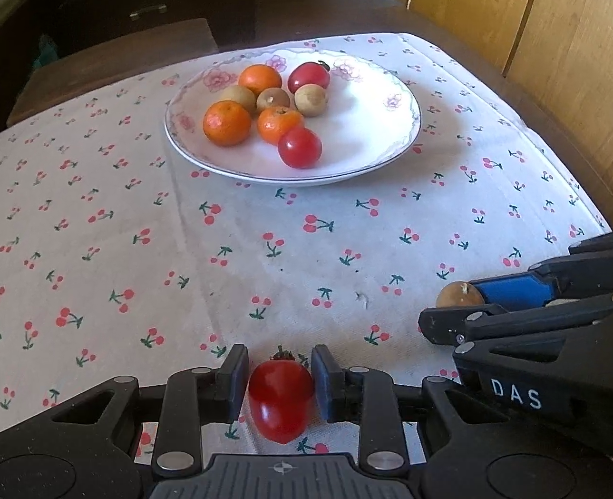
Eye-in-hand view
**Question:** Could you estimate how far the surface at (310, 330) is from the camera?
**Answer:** It's 179 mm away.

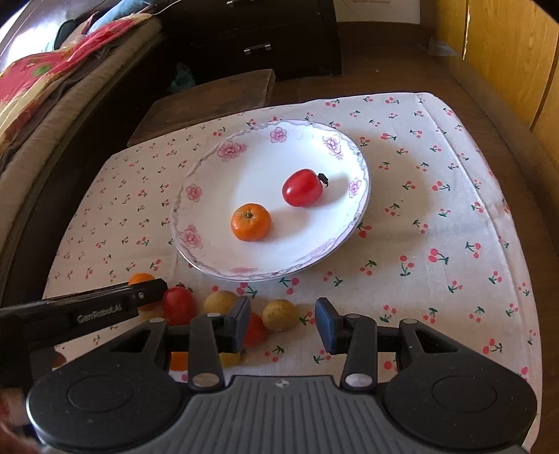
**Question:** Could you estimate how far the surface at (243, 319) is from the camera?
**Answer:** It's 111 mm away.

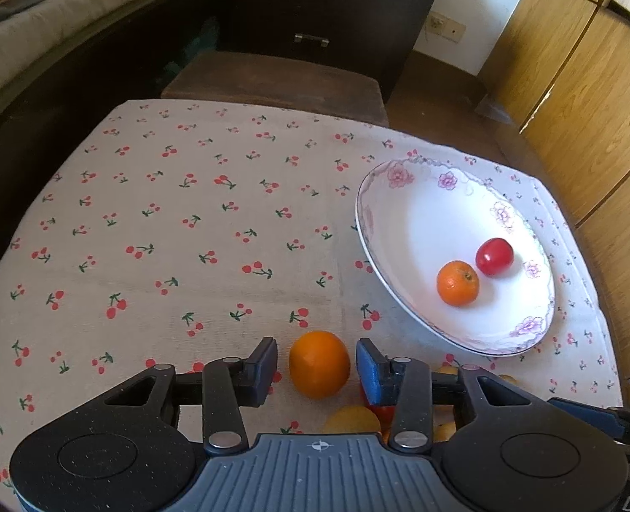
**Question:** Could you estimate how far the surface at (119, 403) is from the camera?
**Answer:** It's 70 mm away.

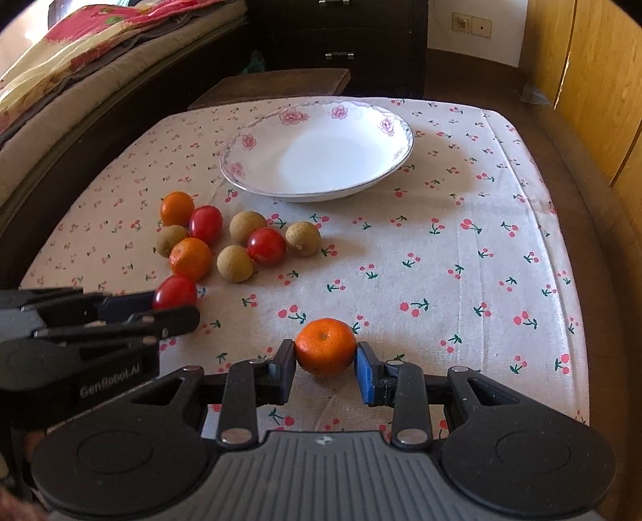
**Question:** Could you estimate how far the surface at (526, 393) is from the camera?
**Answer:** It's 144 mm away.

